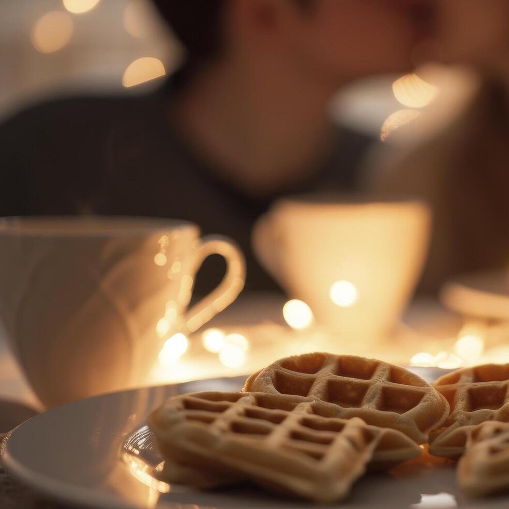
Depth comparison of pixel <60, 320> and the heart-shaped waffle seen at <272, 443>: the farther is pixel <60, 320>.
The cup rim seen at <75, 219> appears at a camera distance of five hundred seventy-six millimetres.
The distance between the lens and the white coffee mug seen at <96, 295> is four hundred ninety-five millimetres.
